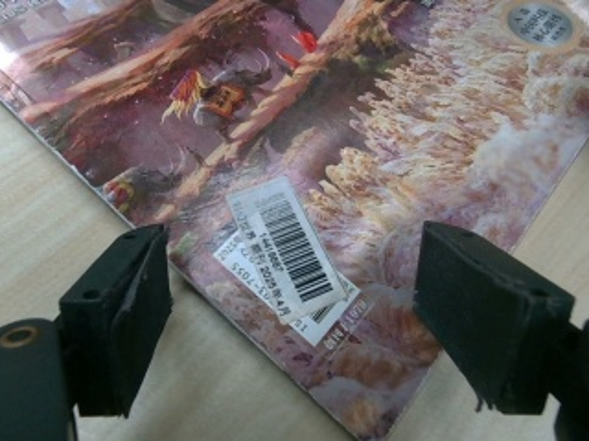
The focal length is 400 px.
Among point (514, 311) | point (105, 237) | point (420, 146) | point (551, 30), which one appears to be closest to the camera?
point (514, 311)

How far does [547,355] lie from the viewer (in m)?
0.07

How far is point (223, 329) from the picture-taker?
10.7 cm

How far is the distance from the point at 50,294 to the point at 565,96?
0.18m

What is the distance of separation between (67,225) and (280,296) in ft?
0.22

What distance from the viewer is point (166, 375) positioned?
0.10 m

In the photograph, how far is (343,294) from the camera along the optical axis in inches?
4.49

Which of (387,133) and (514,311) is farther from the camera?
(387,133)

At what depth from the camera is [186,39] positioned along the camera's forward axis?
0.471 ft

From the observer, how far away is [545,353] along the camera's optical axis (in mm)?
66

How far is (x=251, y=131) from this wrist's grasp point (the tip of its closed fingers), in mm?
44

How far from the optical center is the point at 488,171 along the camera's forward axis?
13.2cm

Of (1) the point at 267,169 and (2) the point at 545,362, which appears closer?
(2) the point at 545,362

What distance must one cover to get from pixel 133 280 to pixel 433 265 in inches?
2.45

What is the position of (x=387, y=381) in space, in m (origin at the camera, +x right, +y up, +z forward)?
(0.024, -0.042, 0.105)

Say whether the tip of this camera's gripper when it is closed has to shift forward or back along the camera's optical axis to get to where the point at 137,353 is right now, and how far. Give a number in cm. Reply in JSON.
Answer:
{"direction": "back", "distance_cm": 4.3}

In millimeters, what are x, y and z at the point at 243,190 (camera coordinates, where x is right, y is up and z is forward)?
(-16, 9, 125)

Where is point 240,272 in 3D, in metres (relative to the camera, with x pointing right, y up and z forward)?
(-0.016, -0.015, 0.113)

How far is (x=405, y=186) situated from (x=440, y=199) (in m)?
0.01

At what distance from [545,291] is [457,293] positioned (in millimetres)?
17

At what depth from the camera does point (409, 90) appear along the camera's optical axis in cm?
14.5

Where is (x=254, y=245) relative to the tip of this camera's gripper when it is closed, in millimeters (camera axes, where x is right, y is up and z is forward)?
(-12, 0, 3)

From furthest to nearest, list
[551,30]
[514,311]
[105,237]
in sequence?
[551,30], [105,237], [514,311]

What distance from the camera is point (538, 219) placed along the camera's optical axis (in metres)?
0.13

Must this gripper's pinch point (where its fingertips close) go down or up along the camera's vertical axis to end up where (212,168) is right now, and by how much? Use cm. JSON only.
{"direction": "up", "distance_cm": 2.4}

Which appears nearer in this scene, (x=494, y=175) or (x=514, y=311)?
(x=514, y=311)

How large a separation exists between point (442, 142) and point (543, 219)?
1.55 inches
